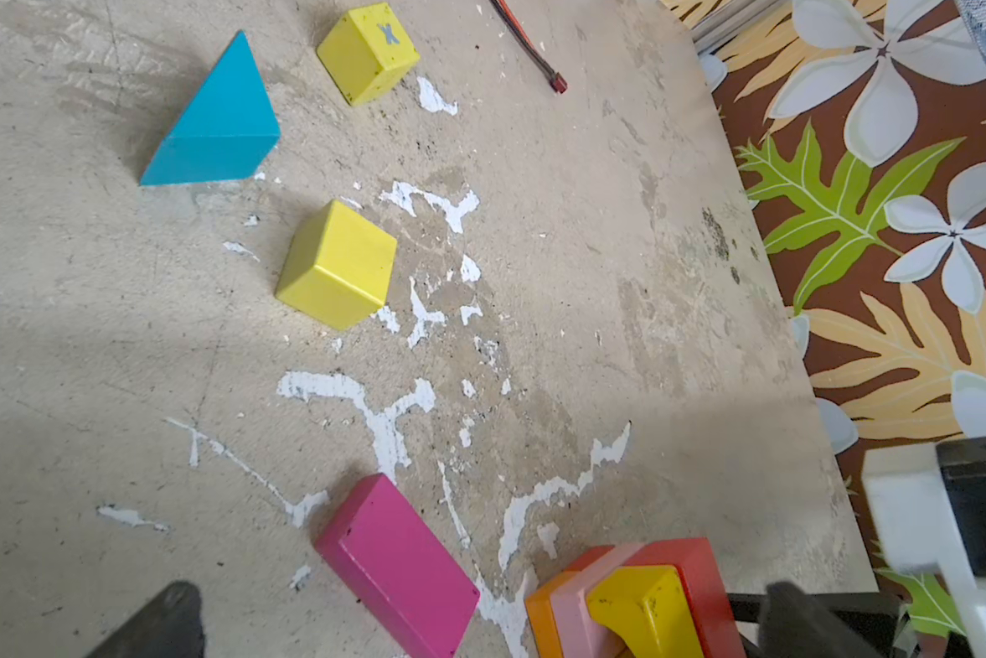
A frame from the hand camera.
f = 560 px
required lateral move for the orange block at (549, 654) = Right.
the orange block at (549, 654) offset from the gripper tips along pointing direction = 8.9 cm.
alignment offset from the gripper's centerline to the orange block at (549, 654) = Right by 3.1 cm, down by 14.5 cm.
